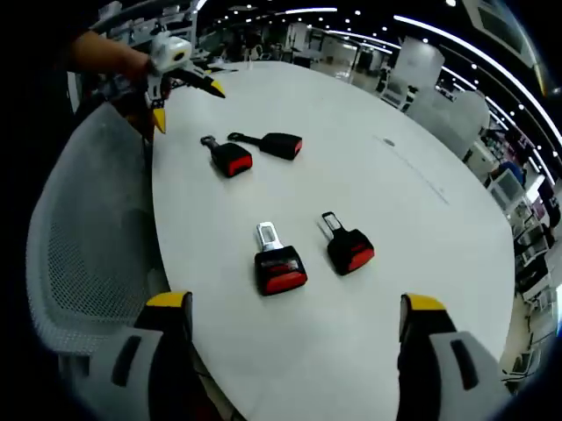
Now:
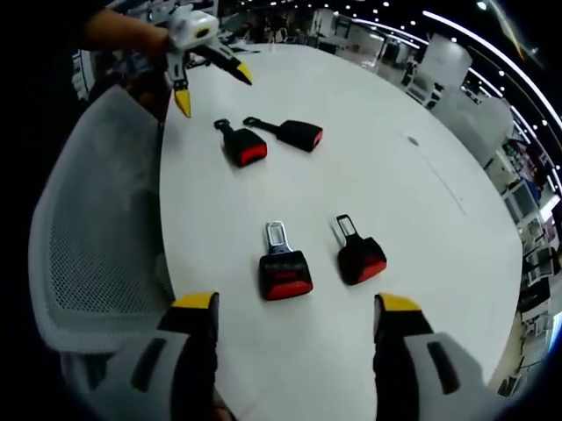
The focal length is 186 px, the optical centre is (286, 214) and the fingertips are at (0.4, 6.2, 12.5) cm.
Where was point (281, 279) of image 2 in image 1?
[277, 273]
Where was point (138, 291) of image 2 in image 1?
[135, 297]
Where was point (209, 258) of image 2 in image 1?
[204, 261]
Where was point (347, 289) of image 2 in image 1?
[339, 279]
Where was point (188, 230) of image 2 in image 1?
[182, 237]
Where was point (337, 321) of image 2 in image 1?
[334, 310]
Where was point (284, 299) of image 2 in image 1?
[281, 293]
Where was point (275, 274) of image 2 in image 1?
[270, 268]
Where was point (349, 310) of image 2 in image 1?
[343, 299]
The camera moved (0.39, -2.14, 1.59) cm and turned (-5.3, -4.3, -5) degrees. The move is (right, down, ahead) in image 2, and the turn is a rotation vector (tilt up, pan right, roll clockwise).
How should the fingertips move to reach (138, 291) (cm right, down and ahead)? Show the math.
In image 1: (135, 297)
Lens distortion: too large to triangulate
Estimated depth ≈ 13.7 cm
Right of the camera ≈ -15.6 cm
Down from the camera ≈ 8.1 cm
Offset = (right, down, depth) - fingertips = (-15.6, 8.1, 13.7) - (0.4, 6.2, 12.5) = (-16.0, 1.9, 1.2) cm
Would closing now pinch that exact spot? no
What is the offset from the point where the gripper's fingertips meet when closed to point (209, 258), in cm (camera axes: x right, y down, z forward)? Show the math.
In image 1: (204, 261)
Lens distortion: small
Without the rotation = (204, 261) rotated by (5.3, 4.3, 5) degrees = (219, 236)
Shift in y = 236 - 258 = -22 px
Pixels from centre = 236 - 214 = 22 px
Depth = (focal length * move down - pixels from centre * move ahead) / shift = (186 * (-2.14) - 22 * 1.59) / (-22) = (-398.04 - 34.98) / (-22) = -433.02 / (-22) = 19.7 cm
Right of the camera ≈ -8.8 cm
Down from the camera ≈ 5.0 cm
Offset = (right, down, depth) - fingertips = (-8.8, 5.0, 19.7) - (0.4, 6.2, 12.5) = (-9.2, -1.2, 7.2) cm
Would closing now pinch that exact spot? no
